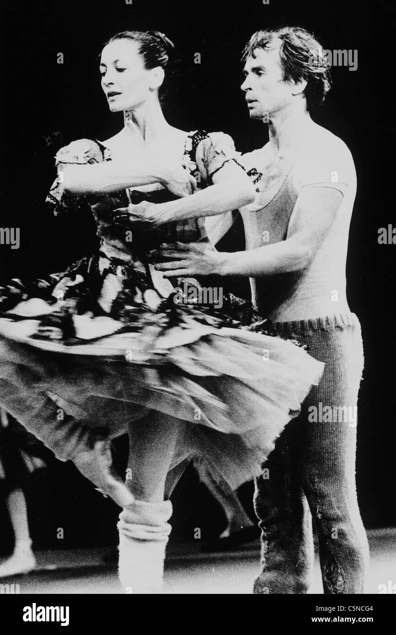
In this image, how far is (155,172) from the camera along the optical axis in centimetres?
504

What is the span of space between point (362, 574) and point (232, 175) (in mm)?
1574

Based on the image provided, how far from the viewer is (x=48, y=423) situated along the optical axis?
495 centimetres

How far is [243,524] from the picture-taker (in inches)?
200

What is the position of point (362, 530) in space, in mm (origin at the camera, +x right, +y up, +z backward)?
(617, -801, -5012)

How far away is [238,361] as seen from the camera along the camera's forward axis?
16.1 ft

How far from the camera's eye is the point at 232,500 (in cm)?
506

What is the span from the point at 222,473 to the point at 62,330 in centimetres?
81

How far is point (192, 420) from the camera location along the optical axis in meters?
4.89

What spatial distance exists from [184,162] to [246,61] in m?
0.47

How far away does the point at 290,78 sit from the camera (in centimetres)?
505

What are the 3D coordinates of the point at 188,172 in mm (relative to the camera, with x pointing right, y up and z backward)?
(-37, 549, -5051)

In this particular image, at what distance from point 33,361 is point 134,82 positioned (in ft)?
3.77

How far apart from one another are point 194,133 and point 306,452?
4.20ft

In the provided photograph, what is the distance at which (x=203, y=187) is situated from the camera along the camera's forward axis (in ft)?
16.5

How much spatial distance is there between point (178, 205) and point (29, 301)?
0.66 m

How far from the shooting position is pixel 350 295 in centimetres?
513
